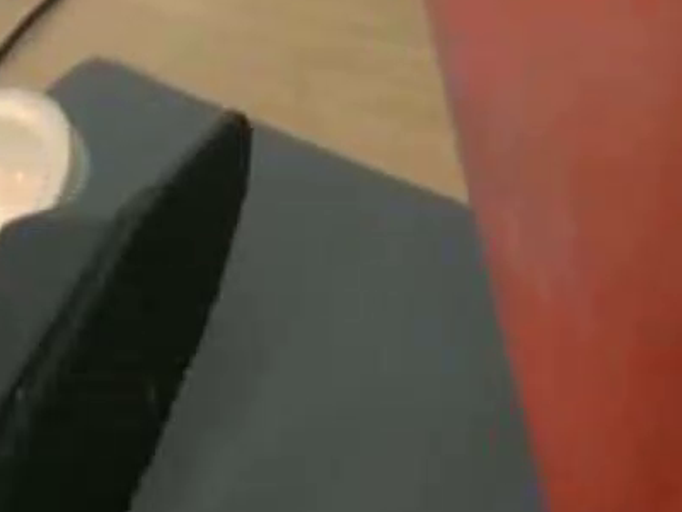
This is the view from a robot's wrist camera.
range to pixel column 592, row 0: 0.107 m.
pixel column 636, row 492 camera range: 0.174 m.
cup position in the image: column 635, row 176
